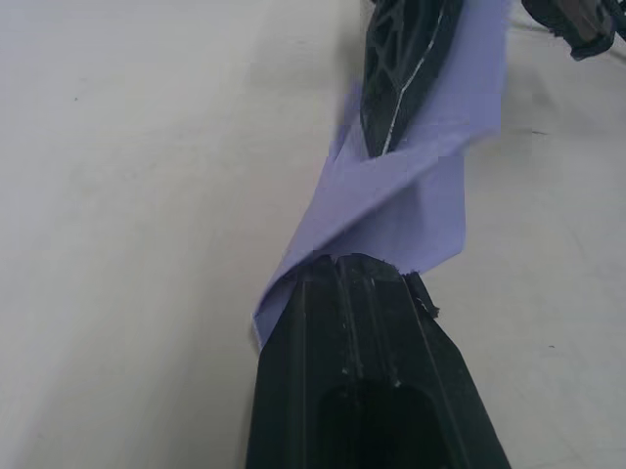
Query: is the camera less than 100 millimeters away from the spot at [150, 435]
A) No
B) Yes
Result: B) Yes
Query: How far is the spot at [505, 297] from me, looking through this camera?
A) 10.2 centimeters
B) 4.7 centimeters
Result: A) 10.2 centimeters
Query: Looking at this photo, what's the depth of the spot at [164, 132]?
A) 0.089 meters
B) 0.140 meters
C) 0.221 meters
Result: B) 0.140 meters
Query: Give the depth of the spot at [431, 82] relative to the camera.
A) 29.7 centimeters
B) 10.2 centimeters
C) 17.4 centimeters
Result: B) 10.2 centimeters
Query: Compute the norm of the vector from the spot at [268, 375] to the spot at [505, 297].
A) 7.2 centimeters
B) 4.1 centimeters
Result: A) 7.2 centimeters
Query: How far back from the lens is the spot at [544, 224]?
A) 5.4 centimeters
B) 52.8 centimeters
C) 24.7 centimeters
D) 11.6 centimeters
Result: D) 11.6 centimeters
